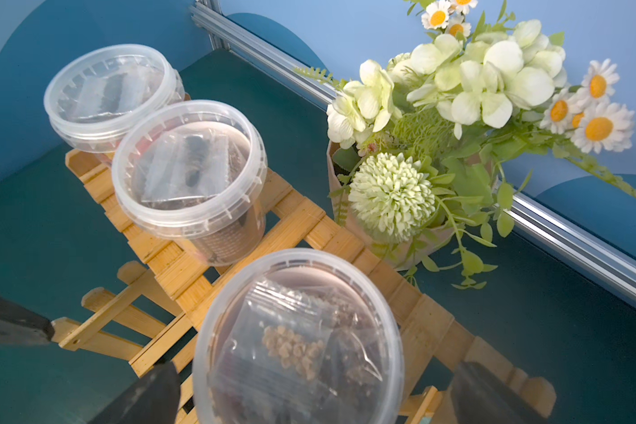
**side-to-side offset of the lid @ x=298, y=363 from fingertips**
0.5cm left.

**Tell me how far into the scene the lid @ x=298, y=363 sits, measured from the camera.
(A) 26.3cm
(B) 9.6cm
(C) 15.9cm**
(B)

